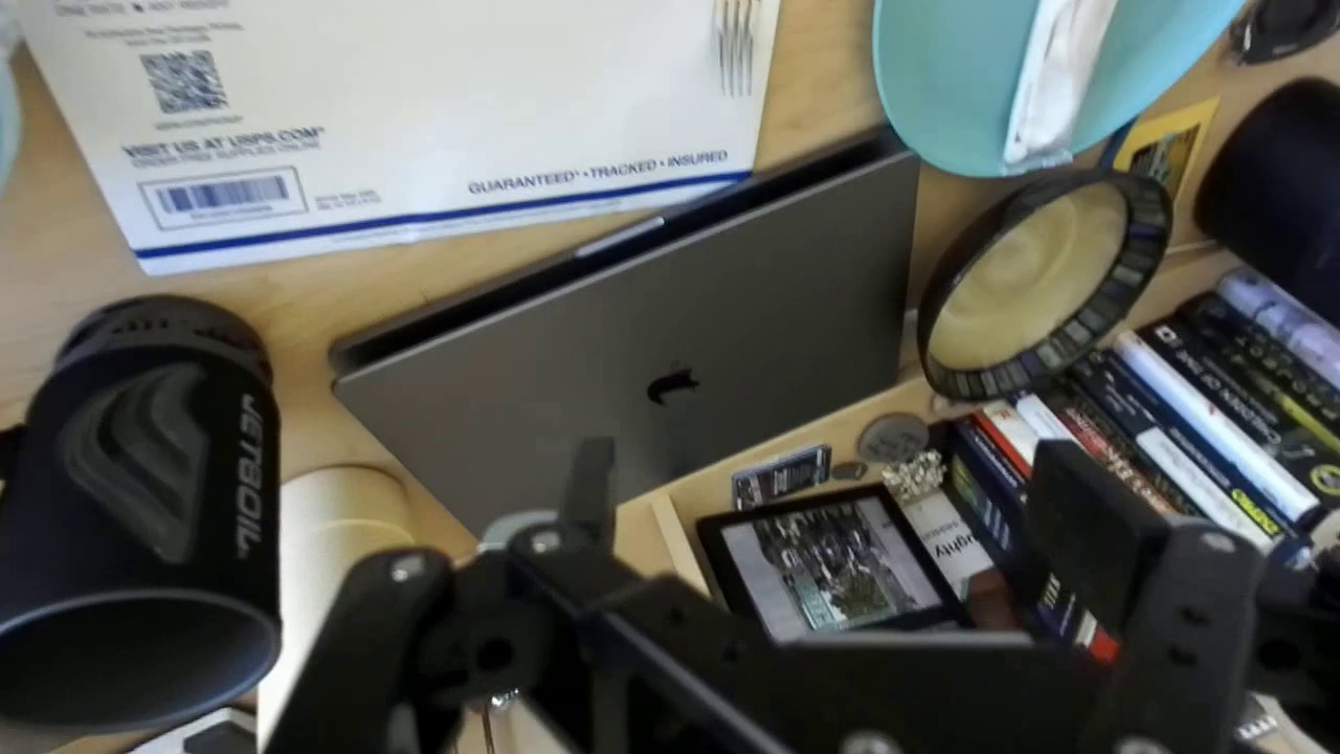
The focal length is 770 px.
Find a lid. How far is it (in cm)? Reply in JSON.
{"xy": [640, 334], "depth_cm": 49.3}
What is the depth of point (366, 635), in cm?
9.3
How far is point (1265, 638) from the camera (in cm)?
11.3
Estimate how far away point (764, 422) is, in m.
0.607
